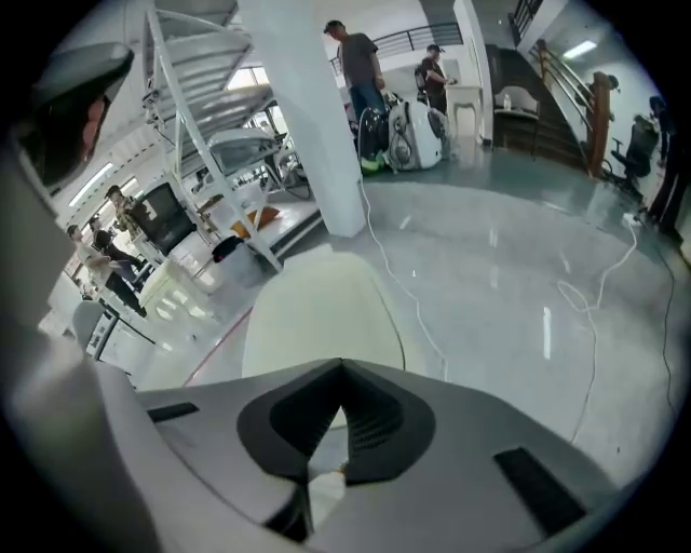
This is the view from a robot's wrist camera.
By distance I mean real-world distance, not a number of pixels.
**How far do you reckon the spot at (x=481, y=322) is from the spot at (x=298, y=248)?**
About 103.3cm, straight-line.

**Distance of the spot at (x=410, y=206) from the lens?**
Looks like 76.6cm.

**What's the distance to the spot at (x=365, y=230) from the camera position?**
Estimated at 99.2cm.

**does the camera sit more than 110cm from the spot at (x=425, y=308)
Return a boolean.**
False

**Tell me the distance between the camera and the spot at (x=481, y=322).**
44.5cm or so.

**Is the spot at (x=298, y=248) less than 40cm from the camera? Return a boolean.**
False

**What's the distance to the spot at (x=412, y=315) from the camera position?**
Close to 54.5cm.

**Distance of the spot at (x=471, y=274) from the lens?**
57.3cm or so.

